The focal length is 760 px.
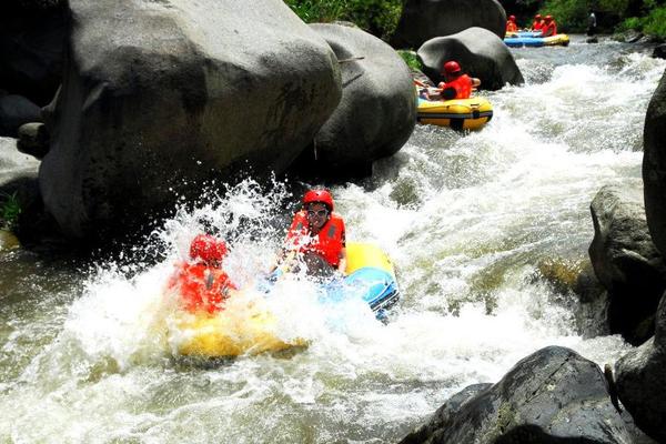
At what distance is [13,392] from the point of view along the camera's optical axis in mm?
4848

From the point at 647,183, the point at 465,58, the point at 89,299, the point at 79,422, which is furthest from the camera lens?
the point at 465,58

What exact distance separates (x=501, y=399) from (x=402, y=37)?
1632cm

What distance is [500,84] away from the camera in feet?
47.8

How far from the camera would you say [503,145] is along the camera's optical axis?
10.6 m

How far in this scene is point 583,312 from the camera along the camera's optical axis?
224 inches

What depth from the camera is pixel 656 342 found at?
8.39 feet

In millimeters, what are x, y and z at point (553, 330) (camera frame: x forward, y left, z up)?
(5723, -1660, -815)

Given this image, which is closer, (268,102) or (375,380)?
(375,380)

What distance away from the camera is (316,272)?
613 cm

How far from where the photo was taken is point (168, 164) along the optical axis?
22.2 ft

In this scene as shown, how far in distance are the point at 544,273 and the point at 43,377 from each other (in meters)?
3.84

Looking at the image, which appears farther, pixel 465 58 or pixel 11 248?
pixel 465 58

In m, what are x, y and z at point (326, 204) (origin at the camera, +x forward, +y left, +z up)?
(6.39, 0.05, 0.14)

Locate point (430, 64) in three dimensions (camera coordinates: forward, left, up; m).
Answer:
(14.53, -1.86, 3.00)

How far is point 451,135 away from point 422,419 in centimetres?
715

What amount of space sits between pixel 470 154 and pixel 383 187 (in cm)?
164

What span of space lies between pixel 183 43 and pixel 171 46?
0.11 meters

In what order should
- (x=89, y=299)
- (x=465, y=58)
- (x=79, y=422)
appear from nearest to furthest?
(x=79, y=422), (x=89, y=299), (x=465, y=58)

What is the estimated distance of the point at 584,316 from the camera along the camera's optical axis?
5.66 meters

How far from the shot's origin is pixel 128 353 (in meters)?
5.30

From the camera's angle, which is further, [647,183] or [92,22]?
[92,22]

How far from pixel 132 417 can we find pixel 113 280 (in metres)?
2.13
